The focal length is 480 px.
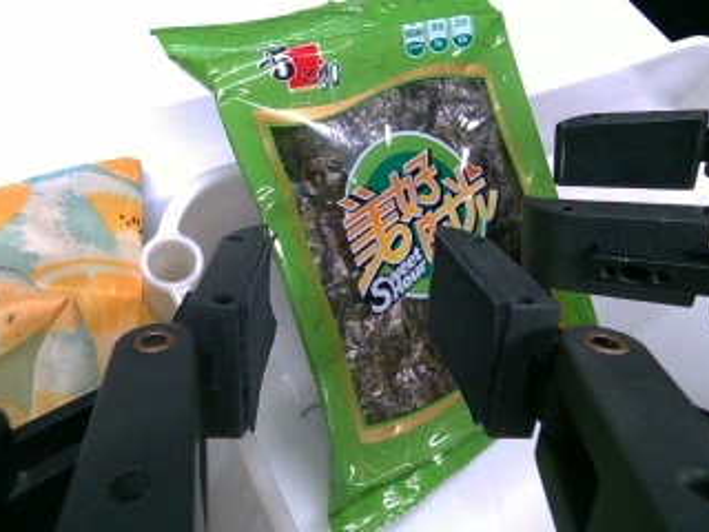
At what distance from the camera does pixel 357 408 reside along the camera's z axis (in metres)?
0.13

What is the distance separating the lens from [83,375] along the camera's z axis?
0.227 feet

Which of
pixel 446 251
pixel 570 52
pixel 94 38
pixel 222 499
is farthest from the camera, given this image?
pixel 570 52

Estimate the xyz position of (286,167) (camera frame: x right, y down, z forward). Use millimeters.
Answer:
(-18, -26, 127)

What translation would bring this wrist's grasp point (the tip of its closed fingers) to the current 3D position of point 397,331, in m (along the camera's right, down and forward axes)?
(0.011, 0.012, 0.028)

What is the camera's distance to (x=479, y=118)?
0.16 m

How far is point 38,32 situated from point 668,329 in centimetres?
29.3

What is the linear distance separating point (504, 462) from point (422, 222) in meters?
0.09

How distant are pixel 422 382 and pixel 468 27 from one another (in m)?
0.11

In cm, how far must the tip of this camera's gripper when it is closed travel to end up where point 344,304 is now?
2.0

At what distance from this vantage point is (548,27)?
0.30m

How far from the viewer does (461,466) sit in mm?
152

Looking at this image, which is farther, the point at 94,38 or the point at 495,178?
the point at 94,38

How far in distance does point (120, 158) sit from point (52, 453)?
0.423 ft

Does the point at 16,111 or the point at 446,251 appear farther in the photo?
the point at 16,111

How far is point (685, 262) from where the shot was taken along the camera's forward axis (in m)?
0.11

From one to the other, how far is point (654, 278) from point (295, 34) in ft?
0.36

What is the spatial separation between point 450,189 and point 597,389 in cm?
10.8

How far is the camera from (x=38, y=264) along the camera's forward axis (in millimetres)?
120

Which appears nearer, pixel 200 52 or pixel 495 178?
pixel 200 52

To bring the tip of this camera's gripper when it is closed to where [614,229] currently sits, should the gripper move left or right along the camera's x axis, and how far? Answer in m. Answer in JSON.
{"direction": "right", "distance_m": 0.058}

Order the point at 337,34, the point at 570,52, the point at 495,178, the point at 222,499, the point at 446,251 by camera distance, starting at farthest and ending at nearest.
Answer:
the point at 570,52, the point at 495,178, the point at 337,34, the point at 222,499, the point at 446,251

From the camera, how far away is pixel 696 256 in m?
0.11

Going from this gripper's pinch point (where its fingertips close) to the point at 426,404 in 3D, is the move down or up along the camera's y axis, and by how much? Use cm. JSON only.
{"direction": "down", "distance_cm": 3.3}

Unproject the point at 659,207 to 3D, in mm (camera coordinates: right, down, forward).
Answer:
(69, -13, 113)

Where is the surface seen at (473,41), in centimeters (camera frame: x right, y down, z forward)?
(3.8, -7.3, 15.9)

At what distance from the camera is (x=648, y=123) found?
0.15 m
